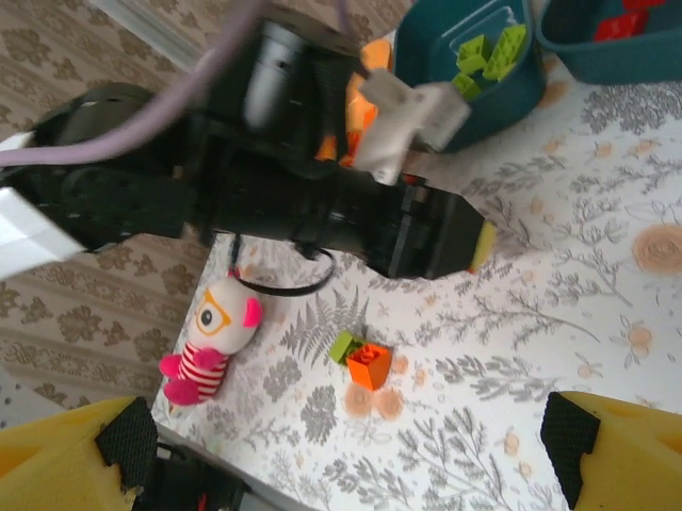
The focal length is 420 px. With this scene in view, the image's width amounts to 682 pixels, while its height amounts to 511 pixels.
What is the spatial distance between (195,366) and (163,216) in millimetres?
428

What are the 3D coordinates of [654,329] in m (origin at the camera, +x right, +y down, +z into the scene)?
(0.206, 0.049, 0.273)

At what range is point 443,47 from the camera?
56.6cm

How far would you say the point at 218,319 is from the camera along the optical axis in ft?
1.82

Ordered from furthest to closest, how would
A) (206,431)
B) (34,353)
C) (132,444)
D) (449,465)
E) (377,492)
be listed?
(34,353)
(206,431)
(377,492)
(449,465)
(132,444)

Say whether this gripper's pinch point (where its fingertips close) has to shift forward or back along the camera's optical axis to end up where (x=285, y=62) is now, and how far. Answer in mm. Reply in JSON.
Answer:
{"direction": "forward", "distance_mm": 92}

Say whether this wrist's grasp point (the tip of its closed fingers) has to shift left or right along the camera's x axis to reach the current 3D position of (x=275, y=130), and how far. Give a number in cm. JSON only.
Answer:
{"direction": "left", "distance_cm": 3.5}

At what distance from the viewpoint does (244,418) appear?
54.7cm

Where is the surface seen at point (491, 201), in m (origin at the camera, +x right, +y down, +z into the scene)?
(0.146, -0.053, 0.410)

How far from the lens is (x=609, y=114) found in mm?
359

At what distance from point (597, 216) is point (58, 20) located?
94.3 cm

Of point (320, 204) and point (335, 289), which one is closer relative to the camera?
point (320, 204)

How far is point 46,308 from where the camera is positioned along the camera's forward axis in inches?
28.10

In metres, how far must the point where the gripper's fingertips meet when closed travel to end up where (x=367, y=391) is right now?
0.34

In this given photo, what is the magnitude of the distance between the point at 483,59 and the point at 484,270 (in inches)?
10.24

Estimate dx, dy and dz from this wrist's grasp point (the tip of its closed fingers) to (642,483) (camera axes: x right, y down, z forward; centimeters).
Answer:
(4.6, 0.1, -2.8)

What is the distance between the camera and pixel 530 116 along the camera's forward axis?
1.376 feet

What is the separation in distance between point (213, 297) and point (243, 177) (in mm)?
382

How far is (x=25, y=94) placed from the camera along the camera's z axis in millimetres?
720

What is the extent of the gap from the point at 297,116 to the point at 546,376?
25.8cm

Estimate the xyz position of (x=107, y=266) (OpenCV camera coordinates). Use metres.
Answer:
(-0.451, 0.022, 0.785)

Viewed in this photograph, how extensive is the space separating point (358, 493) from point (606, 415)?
1.180ft

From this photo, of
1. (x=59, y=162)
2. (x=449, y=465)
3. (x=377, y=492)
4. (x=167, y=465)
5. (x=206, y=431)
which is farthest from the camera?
(x=206, y=431)

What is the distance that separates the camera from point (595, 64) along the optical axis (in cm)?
34.2

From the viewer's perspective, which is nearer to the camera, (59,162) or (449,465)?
(59,162)

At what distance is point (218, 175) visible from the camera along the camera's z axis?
0.722 ft

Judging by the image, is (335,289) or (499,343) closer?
(499,343)
